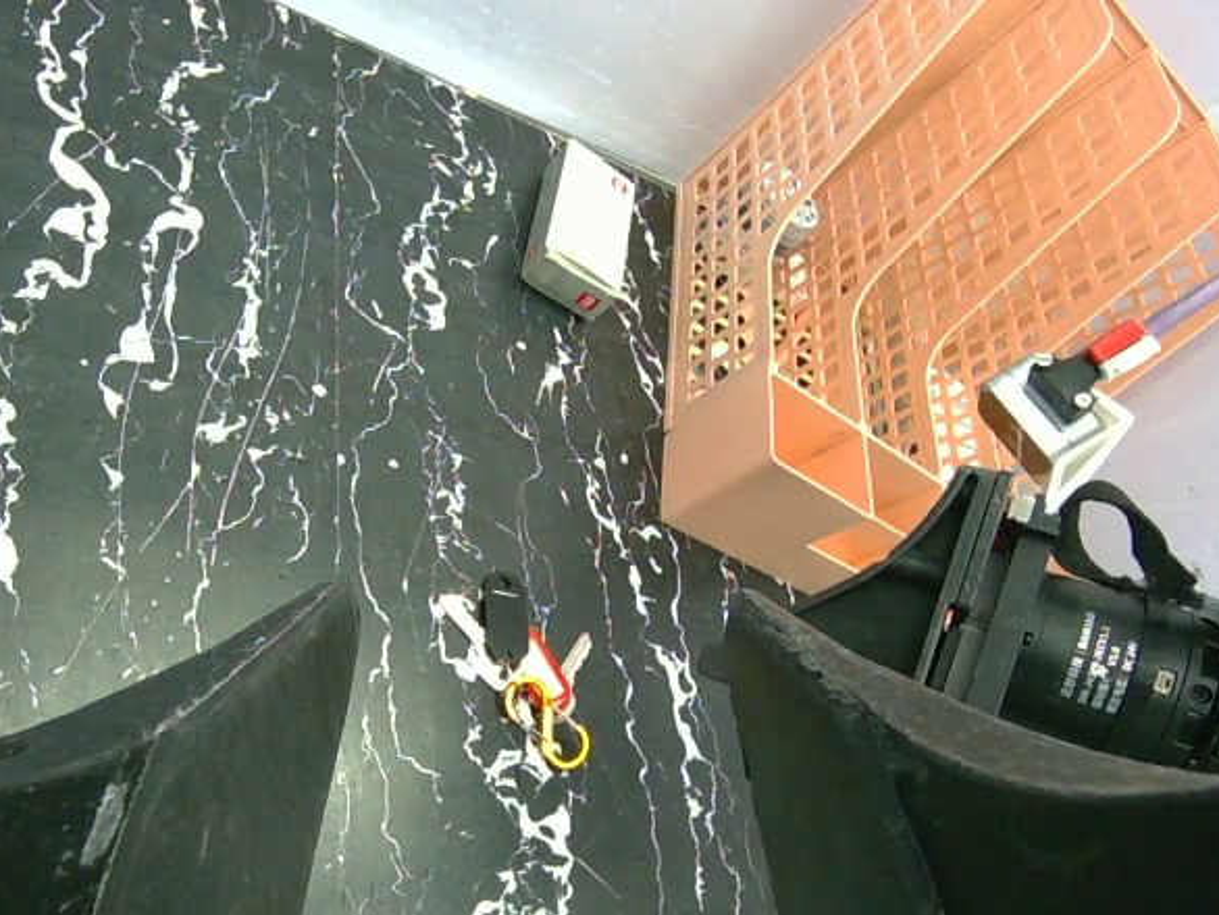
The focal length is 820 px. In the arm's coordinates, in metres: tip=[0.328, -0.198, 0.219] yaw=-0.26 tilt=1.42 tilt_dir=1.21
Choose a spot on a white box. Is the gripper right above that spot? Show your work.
White box: pixel (587, 202)
Spot straight below the gripper: (214, 781)
Gap right in the image ≈ 0.143 m
Gap up in the image ≈ 0.361 m
Image right, in the arm's axes = (cos(yaw), sin(yaw)) = (cos(-0.26), sin(-0.26)) = (0.966, -0.257)
Image up, in the arm's axes = (-sin(yaw), cos(yaw)) = (0.257, 0.966)
Move = gap right · image right + gap up · image up = 0.143 · (0.966, -0.257) + 0.361 · (0.257, 0.966) = (0.231, 0.312) m
Goal = tip + move = (0.328, -0.198) + (0.231, 0.312) = (0.559, 0.114) m
Distance to move = √(0.231² + 0.312²) = 0.388 m
Lined up (within 0.02 m)? 0.388 ≥ 0.02, so no
